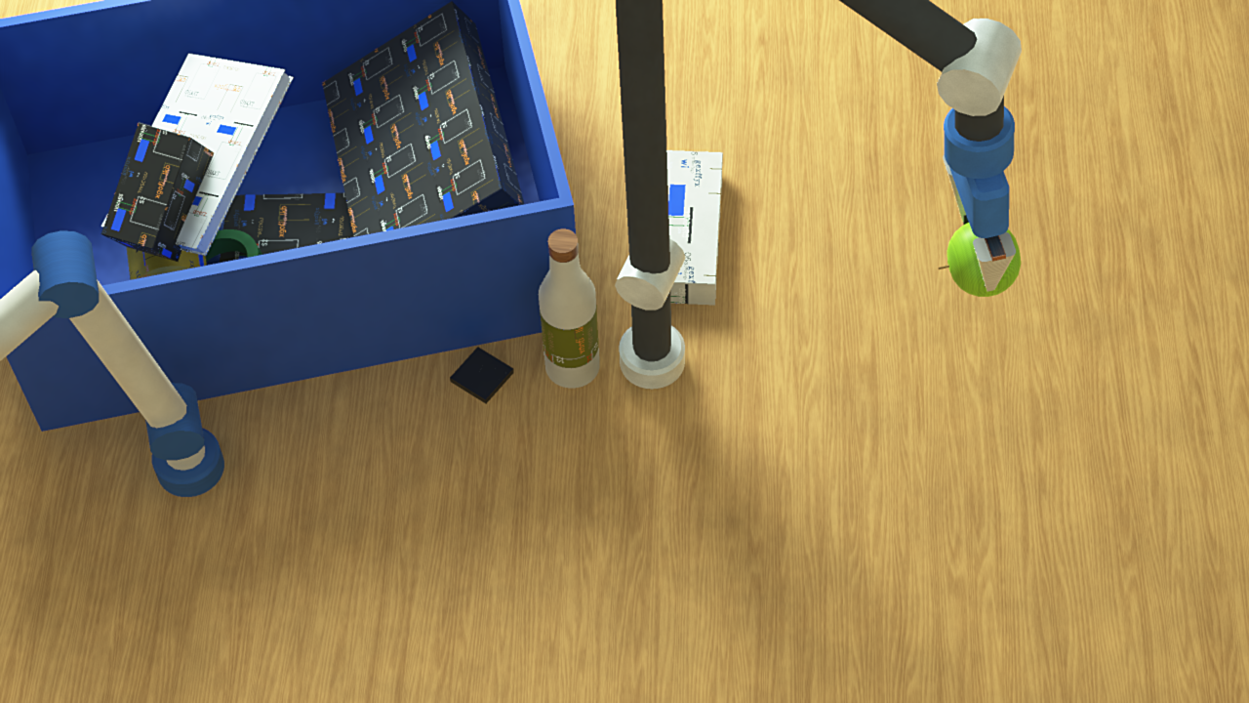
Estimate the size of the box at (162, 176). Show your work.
Actual size ~ 12.9 cm
Edges: (138, 250), (177, 133)
Size in the image = sqrt((177 - 138)**2 + (250 - 133)**2) = 123 px
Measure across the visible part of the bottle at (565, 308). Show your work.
Actual size ~ 5.9 cm
Edges: (539, 310), (596, 306)
Size in the image = sqrt((596 - 539)**2 + (310 - 306)**2) = 57 px
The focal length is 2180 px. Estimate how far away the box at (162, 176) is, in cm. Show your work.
Depth = focal length * actual size / size in the image = 2180 * 12.9 / 123 = 228.6 cm
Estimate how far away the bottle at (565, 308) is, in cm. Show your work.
Depth = focal length * actual size / size in the image = 2180 * 5.9 / 57 = 225.6 cm
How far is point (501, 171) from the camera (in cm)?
236.3
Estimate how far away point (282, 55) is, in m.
2.53
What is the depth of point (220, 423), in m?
2.36
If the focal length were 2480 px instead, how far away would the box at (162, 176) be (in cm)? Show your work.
Depth = focal length * actual size / size in the image = 2480 * 12.9 / 123 = 260.1 cm
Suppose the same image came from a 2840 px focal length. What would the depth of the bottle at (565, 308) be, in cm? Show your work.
Depth = focal length * actual size / size in the image = 2840 * 5.9 / 57 = 294.0 cm
